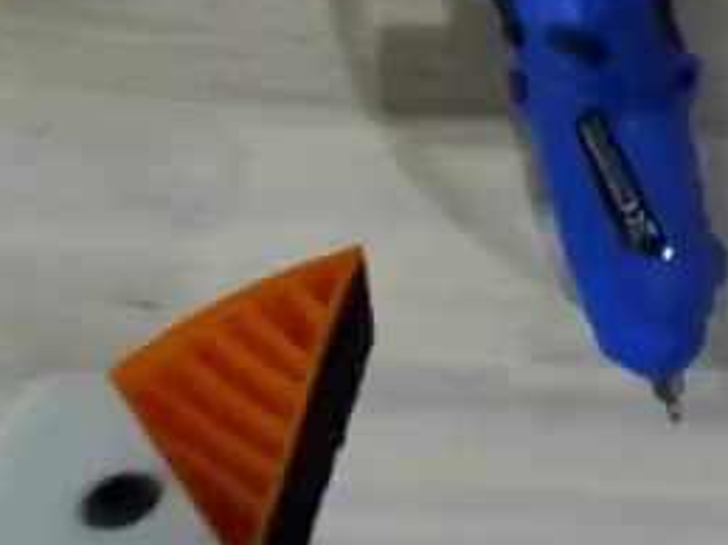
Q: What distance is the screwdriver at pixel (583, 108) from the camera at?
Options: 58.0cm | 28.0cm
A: 28.0cm
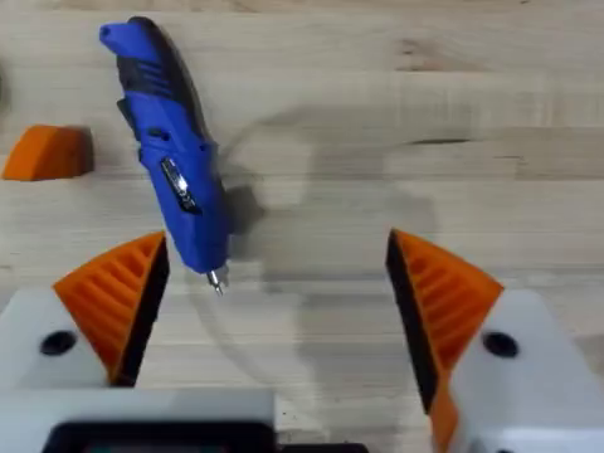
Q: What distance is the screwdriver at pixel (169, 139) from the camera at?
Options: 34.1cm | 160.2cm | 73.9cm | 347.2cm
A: 34.1cm
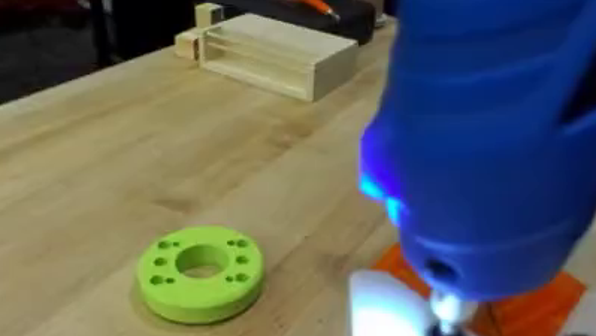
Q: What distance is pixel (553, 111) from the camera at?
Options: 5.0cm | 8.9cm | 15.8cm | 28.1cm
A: 8.9cm
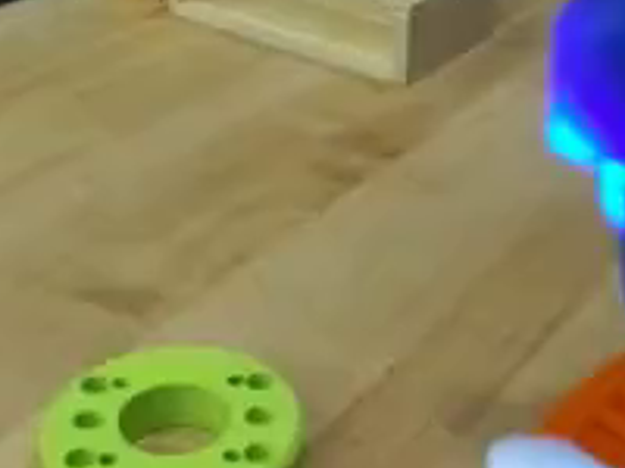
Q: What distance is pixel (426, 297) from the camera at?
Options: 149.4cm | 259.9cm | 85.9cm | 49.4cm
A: 49.4cm
